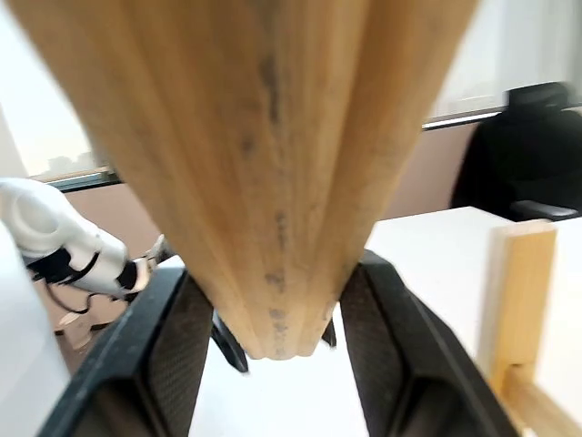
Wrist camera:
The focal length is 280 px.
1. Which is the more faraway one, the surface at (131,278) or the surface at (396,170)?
The surface at (131,278)
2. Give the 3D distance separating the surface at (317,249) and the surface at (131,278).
389 mm
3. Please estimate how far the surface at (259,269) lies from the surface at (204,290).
21 mm
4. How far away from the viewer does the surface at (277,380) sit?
378 mm
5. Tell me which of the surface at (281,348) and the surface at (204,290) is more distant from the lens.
The surface at (281,348)
